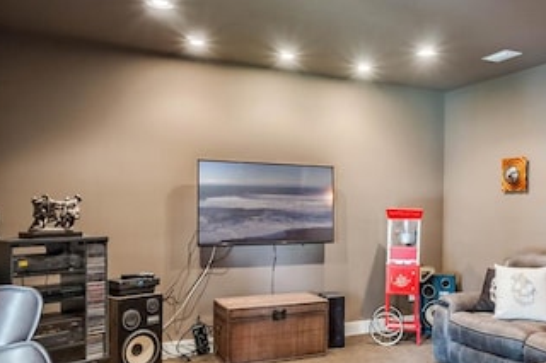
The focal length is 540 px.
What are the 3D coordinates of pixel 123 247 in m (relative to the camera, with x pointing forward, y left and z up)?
(5.06, 1.29, -0.60)

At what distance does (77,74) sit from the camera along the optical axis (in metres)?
4.97

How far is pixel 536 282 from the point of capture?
13.8 ft

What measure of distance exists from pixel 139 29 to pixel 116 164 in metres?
1.22

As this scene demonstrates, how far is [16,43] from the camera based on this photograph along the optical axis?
4817 mm

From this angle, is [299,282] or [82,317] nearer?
[82,317]

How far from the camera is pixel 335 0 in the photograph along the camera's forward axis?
12.0ft

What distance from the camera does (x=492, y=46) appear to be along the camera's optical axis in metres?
4.49

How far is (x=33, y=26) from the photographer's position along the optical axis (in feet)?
15.2

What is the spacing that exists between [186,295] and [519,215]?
3354 mm

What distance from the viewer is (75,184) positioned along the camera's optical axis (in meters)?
4.95

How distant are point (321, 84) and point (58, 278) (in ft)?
10.2

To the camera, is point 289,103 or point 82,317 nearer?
point 82,317

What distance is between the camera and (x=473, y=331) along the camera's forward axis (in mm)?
4165

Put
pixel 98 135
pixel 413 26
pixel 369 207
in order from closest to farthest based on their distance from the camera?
pixel 413 26 → pixel 98 135 → pixel 369 207

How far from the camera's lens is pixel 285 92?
5.65 m

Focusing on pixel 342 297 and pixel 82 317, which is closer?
pixel 82 317

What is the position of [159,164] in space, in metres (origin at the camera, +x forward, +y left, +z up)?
(5.19, 1.00, 0.15)

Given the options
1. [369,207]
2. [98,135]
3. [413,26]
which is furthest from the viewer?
[369,207]

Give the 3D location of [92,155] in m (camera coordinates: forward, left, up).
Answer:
(4.99, 1.51, 0.21)

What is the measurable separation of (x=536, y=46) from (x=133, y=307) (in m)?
4.02

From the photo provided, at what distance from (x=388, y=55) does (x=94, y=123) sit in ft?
8.72
